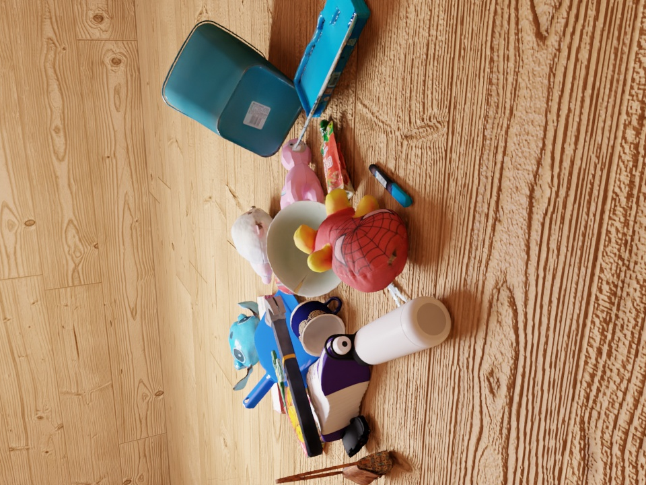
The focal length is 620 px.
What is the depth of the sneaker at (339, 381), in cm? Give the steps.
Edges: (353, 335), (320, 436)
Real size across the view ≈ 19.2 cm
Size in pixels = sqrt((353 - 320)^2 + (436 - 335)^2) = 106 px
Depth = focal length * real size / size in pixels = 620 * 19.2 / 106 = 112.3 cm
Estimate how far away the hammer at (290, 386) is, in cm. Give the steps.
Edges: (268, 295), (311, 457)
Real size across the view ≈ 31.5 cm
Size in pixels = sqrt((311 - 268)^2 + (457 - 295)^2) = 168 px
Depth = focal length * real size / size in pixels = 620 * 31.5 / 168 = 116.2 cm
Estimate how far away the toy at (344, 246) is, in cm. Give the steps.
Edges: (300, 225), (386, 287)
Real size across the view ≈ 16.1 cm
Size in pixels = sqrt((386 - 300)^2 + (287 - 225)^2) = 106 px
Depth = focal length * real size / size in pixels = 620 * 16.1 / 106 = 94.2 cm
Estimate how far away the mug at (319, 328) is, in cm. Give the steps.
Edges: (316, 300), (316, 357)
Real size across the view ≈ 10.6 cm
Size in pixels = 357 - 300 = 57 px
Depth = focal length * real size / size in pixels = 620 * 10.6 / 57 = 115.3 cm
